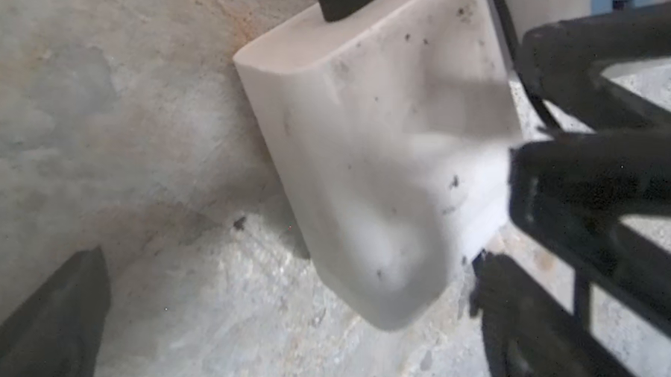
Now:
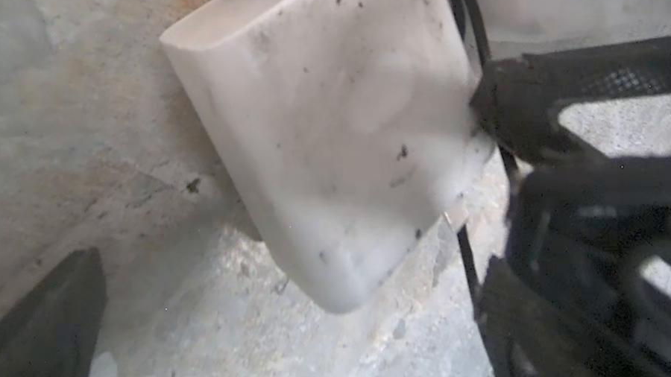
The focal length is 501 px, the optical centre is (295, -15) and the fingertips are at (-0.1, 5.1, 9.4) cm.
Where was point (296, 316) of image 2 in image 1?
[331, 348]
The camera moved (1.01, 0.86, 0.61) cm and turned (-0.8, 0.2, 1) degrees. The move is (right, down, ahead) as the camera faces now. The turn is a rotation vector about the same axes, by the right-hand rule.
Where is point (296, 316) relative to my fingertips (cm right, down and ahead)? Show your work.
Same point in image 1: (331, 348)
Lens distortion: small
With the camera's turn undone = (331, 348) rotated by (0.8, -0.2, -1) degrees = (335, 337)
Parallax in x = 335 - 296 = 39 px
Pixels from centre = 335 - 295 = 40 px
Depth = (focal length · move right - pixels from centre · move ahead) / parallax = (501 · 1.01 - 40 · 0.61) / 39 = (506.01 - 24.4) / 39 = 481.61 / 39 = 12.3 cm
Right of the camera ≈ 0.0 cm
Down from the camera ≈ 7.5 cm
From the fingertips = (right, down, depth) - fingertips = (0.0, 7.5, 12.3) - (-0.1, 5.1, 9.4) = (0.1, 2.4, 2.9) cm
Between the fingers? no
